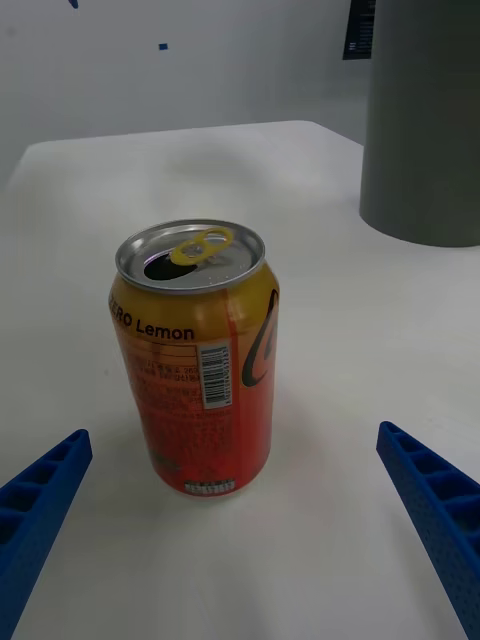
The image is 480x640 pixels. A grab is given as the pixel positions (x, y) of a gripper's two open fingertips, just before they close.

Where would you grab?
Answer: [[87, 329], [304, 313]]

